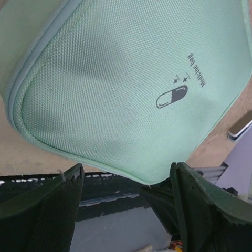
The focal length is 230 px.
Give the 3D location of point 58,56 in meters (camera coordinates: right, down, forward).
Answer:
(-0.042, -0.044, 0.146)

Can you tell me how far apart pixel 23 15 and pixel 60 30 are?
0.041 m

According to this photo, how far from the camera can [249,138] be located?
0.777 meters

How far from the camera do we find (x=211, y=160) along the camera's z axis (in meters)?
0.702

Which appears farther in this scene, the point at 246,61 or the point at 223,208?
the point at 246,61

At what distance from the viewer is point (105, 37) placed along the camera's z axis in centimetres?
15.5

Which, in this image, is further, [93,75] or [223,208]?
[93,75]

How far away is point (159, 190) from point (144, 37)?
22.3 cm

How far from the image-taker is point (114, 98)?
189 millimetres

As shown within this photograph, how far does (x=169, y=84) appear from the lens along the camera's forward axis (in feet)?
0.710

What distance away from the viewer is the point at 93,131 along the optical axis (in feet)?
0.642

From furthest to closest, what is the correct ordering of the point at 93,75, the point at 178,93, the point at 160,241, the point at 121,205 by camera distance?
the point at 160,241 > the point at 121,205 > the point at 178,93 > the point at 93,75

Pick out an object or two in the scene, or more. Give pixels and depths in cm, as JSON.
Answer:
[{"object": "case", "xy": [128, 79], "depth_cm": 18.6}]

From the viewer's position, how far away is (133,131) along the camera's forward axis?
0.737 ft

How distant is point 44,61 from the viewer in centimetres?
14.3

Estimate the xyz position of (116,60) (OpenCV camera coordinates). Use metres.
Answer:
(-0.006, -0.049, 0.170)

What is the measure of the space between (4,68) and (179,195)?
0.141 metres

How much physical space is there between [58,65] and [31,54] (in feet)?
0.054
